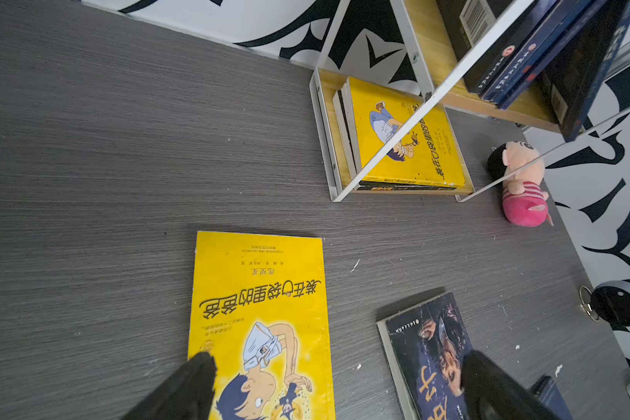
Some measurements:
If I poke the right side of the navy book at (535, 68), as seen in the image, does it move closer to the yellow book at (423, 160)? yes
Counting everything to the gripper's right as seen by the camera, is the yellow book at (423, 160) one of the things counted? yes
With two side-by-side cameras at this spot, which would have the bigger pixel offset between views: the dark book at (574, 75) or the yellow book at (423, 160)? the dark book
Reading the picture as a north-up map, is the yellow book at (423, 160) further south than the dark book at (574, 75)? yes
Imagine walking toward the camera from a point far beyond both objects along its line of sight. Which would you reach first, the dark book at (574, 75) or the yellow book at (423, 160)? the yellow book
